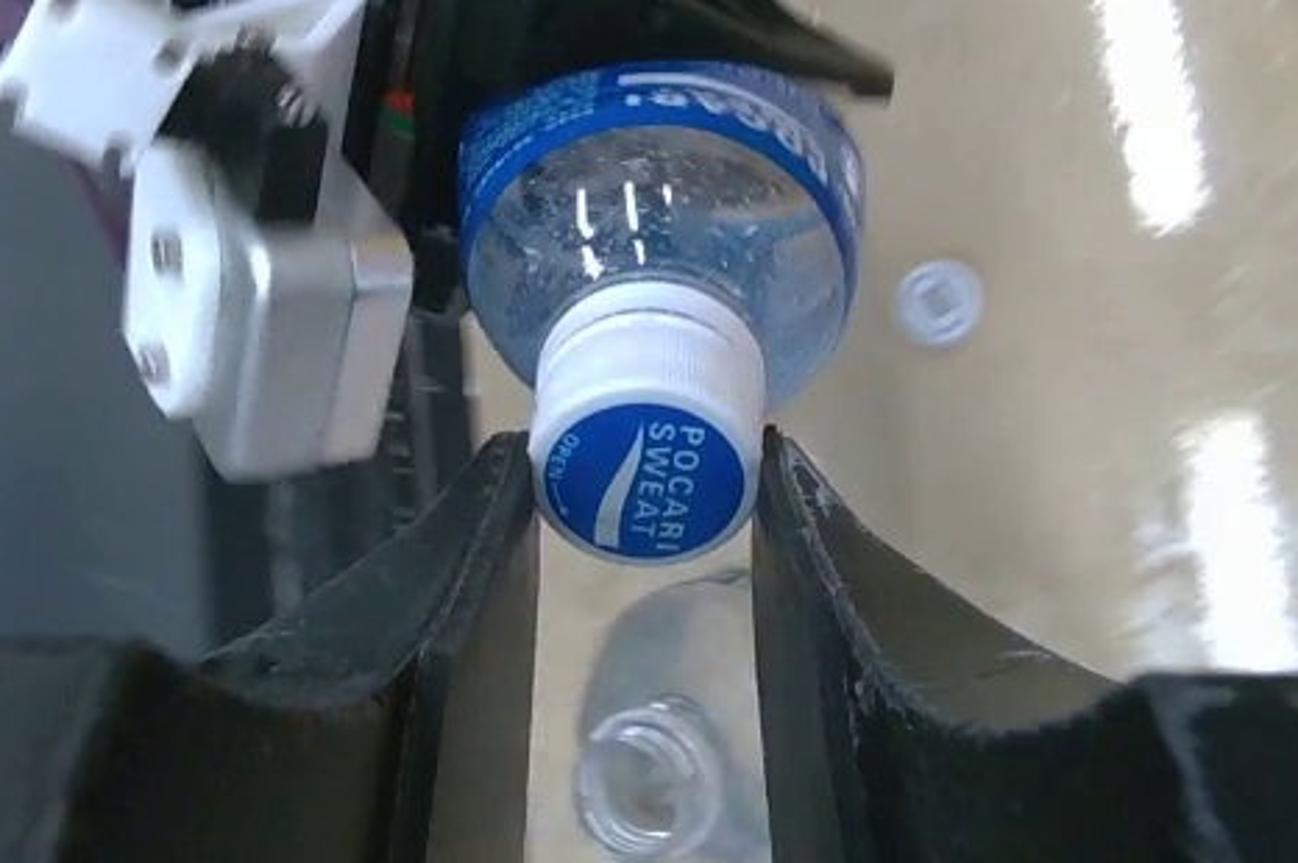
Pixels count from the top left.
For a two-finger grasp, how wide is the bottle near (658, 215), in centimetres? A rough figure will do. 6 centimetres.
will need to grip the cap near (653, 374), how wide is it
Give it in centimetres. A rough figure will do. 3 centimetres.
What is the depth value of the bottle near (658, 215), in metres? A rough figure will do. 0.16 metres.
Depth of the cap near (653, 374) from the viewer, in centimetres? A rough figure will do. 13 centimetres.
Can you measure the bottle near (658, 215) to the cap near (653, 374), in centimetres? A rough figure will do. 4 centimetres.
